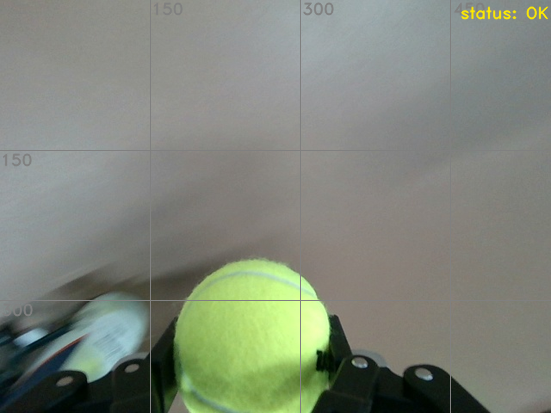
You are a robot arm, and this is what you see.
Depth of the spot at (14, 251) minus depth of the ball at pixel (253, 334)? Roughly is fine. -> 25 centimeters
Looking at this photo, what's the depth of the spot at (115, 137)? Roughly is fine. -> 34 centimeters
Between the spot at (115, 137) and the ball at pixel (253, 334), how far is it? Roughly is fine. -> 30 centimeters
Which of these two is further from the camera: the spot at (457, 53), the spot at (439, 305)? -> the spot at (439, 305)
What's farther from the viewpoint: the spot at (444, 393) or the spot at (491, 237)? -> the spot at (491, 237)
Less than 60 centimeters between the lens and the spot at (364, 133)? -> yes
